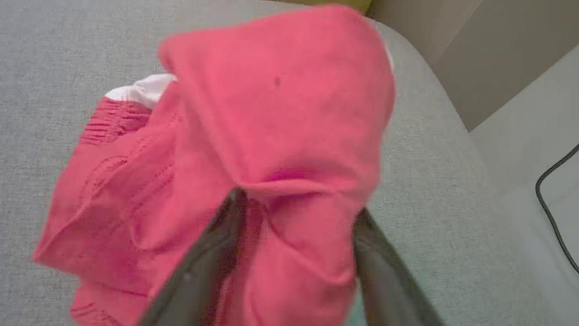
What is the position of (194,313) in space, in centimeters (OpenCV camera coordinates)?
(-2.3, 3.6, 6.3)

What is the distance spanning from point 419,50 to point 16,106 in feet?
1.482

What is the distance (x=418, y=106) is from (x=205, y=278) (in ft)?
0.887

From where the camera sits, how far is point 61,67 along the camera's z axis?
0.199 m

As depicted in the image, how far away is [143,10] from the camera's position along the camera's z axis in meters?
0.258

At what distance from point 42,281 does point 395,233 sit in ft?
0.704

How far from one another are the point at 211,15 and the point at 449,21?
0.293 metres

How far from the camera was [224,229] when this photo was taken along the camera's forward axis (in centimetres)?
8.8

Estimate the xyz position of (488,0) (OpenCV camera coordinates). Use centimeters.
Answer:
(22.8, -18.6, 30.9)

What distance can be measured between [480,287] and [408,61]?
0.246m

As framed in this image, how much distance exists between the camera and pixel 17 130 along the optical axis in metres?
0.166

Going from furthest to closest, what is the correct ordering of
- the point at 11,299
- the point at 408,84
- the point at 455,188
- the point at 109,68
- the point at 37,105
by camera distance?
the point at 408,84 → the point at 455,188 → the point at 109,68 → the point at 37,105 → the point at 11,299

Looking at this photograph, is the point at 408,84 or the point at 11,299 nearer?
the point at 11,299

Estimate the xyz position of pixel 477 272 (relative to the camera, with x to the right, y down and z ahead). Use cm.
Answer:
(13.8, 8.0, 19.5)

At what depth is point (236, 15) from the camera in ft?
0.945

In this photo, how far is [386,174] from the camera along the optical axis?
0.222 metres

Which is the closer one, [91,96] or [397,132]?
[91,96]

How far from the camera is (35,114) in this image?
0.572 ft

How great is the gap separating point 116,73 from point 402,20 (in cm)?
39.7

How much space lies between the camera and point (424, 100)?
0.285m

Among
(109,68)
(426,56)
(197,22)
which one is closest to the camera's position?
(109,68)

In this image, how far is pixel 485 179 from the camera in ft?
0.805

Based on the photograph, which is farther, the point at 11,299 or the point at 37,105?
the point at 37,105
